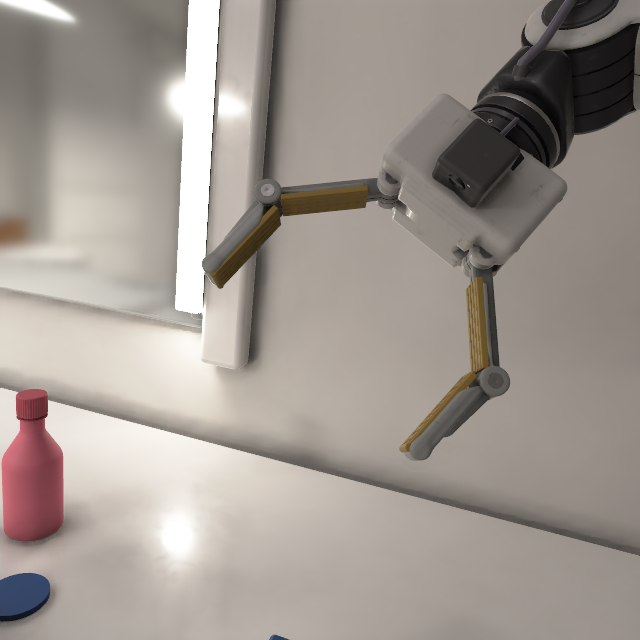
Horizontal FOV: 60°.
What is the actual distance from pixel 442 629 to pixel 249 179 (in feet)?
1.943

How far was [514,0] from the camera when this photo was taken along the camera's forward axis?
0.664m

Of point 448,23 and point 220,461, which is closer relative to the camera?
point 448,23

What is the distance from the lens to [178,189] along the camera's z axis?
826 millimetres

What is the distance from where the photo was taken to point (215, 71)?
763mm

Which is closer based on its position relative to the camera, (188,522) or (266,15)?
(188,522)

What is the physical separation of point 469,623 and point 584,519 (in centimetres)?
29.6

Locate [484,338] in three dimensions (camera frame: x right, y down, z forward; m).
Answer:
(0.093, 0.010, 0.312)

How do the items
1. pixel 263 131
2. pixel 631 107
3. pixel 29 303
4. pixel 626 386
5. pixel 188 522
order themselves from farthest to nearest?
pixel 29 303
pixel 263 131
pixel 626 386
pixel 188 522
pixel 631 107

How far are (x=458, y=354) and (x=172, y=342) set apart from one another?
0.459m

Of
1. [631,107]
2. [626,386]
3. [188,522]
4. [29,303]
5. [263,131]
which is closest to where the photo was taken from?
[631,107]

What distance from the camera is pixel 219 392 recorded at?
35.44 inches

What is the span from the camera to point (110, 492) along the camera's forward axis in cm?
70.3

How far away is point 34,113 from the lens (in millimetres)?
882

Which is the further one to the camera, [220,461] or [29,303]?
[29,303]

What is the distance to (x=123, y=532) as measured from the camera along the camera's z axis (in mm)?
629

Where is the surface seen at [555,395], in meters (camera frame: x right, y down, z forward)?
(0.313, 0.100, 0.734)

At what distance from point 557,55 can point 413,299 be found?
45.9 cm

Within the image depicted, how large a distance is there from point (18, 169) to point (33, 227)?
9.6 cm

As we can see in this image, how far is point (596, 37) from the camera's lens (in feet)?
1.076

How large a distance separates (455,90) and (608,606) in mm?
625

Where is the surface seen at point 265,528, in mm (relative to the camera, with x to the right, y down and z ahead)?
(-66, 251, 664)

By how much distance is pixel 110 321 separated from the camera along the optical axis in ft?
3.093
